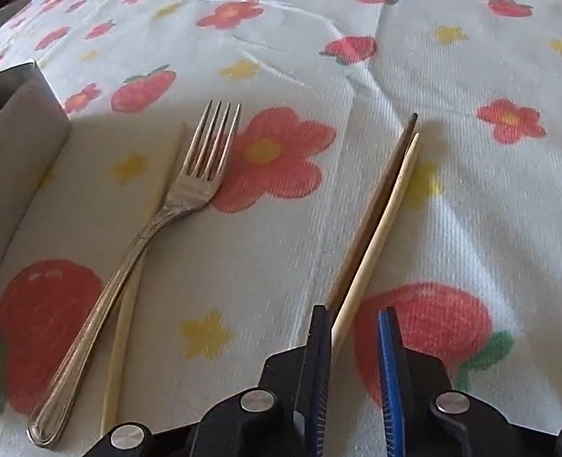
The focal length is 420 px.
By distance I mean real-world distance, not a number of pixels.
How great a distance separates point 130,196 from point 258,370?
0.12 m

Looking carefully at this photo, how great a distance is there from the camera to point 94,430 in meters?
0.14

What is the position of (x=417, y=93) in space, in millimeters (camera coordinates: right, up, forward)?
(70, 71, 205)

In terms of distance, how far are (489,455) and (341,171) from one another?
14.0 cm

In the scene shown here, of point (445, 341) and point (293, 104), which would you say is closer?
point (445, 341)

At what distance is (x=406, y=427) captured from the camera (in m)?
0.07

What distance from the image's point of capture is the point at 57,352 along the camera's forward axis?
16.1 cm

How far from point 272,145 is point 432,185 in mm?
80

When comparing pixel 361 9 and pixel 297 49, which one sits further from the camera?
pixel 361 9

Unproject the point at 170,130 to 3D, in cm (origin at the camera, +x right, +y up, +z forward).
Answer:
(-6.4, 5.5, 23.1)

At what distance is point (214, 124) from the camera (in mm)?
218

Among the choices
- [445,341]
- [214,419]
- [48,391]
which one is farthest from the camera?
[48,391]

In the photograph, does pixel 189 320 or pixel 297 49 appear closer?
pixel 189 320

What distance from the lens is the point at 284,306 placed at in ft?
0.50

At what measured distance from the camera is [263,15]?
299 millimetres

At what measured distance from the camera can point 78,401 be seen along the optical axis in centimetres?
14.5

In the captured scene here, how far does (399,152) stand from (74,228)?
0.17 m

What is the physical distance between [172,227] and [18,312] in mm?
95

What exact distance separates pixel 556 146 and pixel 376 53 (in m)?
0.12

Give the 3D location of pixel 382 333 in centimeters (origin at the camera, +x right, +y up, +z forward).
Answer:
(2.6, -2.8, 10.8)

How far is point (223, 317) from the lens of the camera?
0.506 ft

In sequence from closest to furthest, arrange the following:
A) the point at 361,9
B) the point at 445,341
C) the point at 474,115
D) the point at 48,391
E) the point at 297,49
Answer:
the point at 445,341, the point at 48,391, the point at 474,115, the point at 297,49, the point at 361,9

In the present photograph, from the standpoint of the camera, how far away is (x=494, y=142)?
0.17 meters
